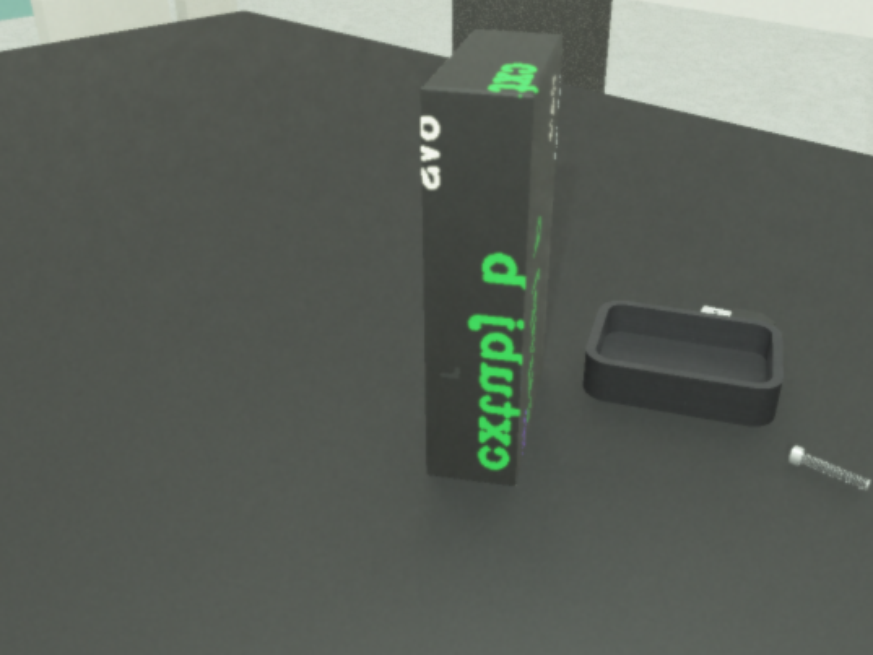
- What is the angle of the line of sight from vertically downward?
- 59°
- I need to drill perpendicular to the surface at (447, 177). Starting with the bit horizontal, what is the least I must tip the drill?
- 0°
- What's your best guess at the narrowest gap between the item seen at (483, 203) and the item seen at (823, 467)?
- 8.7 centimetres
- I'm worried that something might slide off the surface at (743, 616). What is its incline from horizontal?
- 0°
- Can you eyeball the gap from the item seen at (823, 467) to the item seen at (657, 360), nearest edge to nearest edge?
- 1.8 centimetres
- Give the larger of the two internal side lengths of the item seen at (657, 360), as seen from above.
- 6.3 centimetres
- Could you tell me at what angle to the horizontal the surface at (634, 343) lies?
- 0°
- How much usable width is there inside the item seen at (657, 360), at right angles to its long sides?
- 4.2 centimetres
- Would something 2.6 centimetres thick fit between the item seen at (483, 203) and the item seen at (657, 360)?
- No
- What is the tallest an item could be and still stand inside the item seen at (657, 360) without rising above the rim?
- 1.3 centimetres
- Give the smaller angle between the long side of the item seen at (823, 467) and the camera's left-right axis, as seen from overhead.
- 41°
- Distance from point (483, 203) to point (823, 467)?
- 14.5 centimetres
